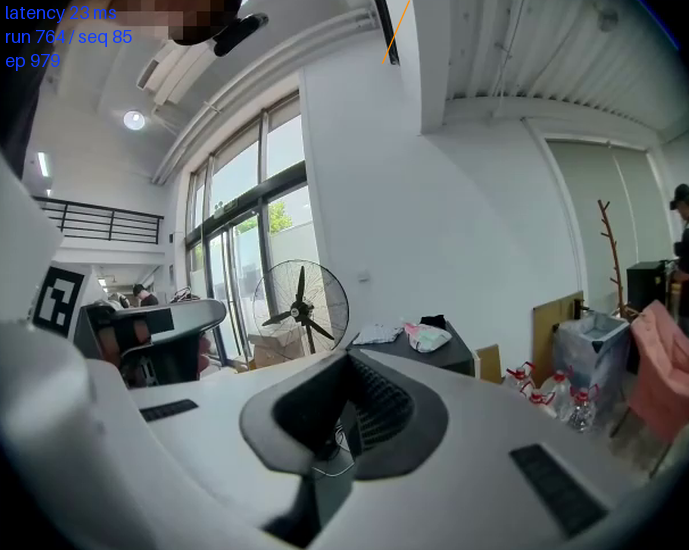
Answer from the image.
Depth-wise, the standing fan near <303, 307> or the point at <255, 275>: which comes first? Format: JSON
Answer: {"result": "standing fan near <303, 307>"}
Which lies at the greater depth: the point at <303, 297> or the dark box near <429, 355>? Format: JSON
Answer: {"result": "point at <303, 297>"}
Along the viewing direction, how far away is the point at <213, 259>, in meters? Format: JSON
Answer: {"result_m": 2.92}
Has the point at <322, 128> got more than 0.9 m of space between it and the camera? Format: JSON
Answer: {"result": true}
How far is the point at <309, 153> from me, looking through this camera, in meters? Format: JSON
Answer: {"result_m": 1.67}
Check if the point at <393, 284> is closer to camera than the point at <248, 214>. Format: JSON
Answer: {"result": true}
